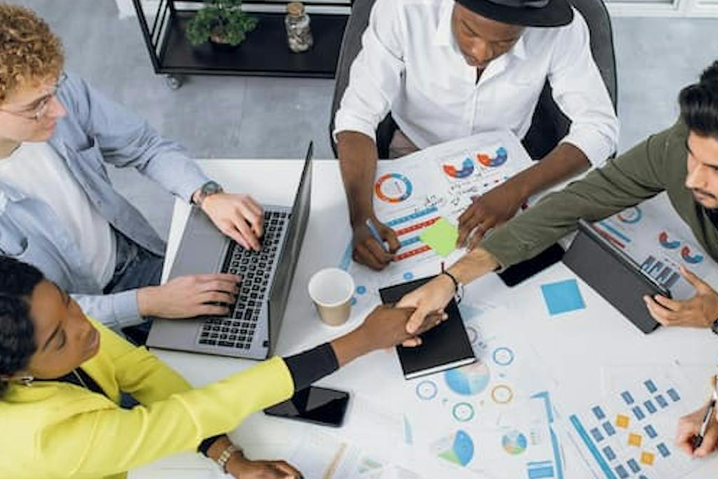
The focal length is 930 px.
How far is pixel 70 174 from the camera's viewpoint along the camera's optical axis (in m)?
2.20

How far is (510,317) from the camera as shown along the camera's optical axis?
1976 millimetres

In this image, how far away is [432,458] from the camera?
5.79ft

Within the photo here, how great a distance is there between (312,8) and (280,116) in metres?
0.53

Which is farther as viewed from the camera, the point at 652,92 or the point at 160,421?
the point at 652,92

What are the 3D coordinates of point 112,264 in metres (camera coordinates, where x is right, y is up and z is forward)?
(-0.61, -0.07, 2.39)

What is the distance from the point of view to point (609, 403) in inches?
71.4

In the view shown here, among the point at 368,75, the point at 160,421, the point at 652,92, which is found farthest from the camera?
the point at 652,92

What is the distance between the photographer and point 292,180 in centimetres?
229

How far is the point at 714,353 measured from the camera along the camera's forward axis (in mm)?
1872

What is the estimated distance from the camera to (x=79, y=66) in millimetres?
3783

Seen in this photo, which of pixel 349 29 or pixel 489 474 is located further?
pixel 349 29

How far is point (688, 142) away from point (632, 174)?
18cm

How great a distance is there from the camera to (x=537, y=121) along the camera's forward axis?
2.64 metres

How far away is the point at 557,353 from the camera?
190cm

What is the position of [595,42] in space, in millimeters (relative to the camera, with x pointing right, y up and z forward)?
(634, 526, 2485)

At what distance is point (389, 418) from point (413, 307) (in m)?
0.23

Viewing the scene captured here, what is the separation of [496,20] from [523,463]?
987 millimetres

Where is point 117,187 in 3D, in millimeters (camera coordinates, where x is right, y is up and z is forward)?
(-845, 178, 3415)

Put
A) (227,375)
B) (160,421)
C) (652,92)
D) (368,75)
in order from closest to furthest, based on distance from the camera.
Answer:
1. (160,421)
2. (227,375)
3. (368,75)
4. (652,92)

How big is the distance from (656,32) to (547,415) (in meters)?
2.47

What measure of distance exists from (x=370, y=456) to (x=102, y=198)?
96cm

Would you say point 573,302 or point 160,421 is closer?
point 160,421
